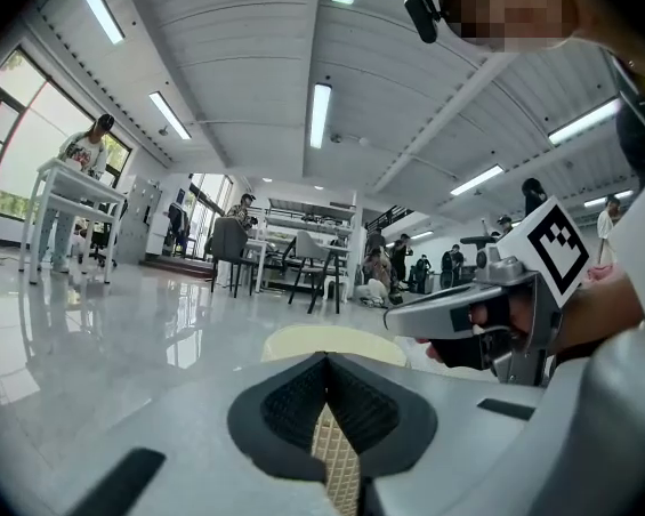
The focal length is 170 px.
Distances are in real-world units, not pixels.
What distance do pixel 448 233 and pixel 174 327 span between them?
6.71m

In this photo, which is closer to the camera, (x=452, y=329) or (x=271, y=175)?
(x=452, y=329)

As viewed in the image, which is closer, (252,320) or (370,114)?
(252,320)

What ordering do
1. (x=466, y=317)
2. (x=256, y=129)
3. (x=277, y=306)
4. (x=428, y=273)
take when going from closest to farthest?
(x=466, y=317), (x=277, y=306), (x=256, y=129), (x=428, y=273)

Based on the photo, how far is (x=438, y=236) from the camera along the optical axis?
536.7cm

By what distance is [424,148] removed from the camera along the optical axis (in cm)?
258.7

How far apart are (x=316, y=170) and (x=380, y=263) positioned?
2656mm

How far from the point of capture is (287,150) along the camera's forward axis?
3.26 m

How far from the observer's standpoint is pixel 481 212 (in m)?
3.93

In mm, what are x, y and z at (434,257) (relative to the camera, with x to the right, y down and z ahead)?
(3943, -57, 5473)

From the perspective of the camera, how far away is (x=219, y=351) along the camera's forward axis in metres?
0.58

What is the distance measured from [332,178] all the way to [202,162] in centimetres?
336.6

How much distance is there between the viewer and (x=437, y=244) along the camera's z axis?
538.8 centimetres

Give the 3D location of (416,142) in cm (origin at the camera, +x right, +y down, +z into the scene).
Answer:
(155.7, -196.8, 240.9)

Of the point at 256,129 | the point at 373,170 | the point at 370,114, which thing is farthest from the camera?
the point at 373,170

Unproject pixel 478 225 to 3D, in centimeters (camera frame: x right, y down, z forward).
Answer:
(453.1, -100.9, 397.9)

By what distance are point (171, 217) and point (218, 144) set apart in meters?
2.48

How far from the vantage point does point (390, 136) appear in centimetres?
252.3

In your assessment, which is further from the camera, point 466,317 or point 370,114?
point 370,114

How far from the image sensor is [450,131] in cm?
203.6

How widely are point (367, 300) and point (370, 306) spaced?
0.18m

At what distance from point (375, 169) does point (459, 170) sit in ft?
5.89

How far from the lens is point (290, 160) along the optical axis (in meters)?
3.59
